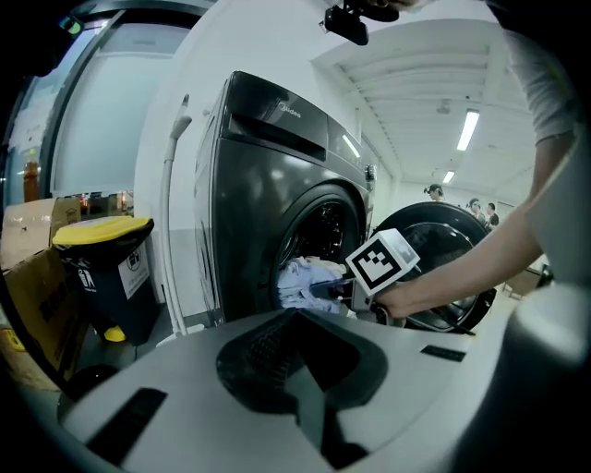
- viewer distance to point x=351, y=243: 52.0 centimeters
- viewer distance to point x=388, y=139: 265.8 centimeters
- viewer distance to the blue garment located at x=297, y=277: 29.3 centimeters
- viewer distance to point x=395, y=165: 382.9 centimeters
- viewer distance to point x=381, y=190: 360.1 centimeters
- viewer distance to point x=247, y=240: 20.6 centimeters
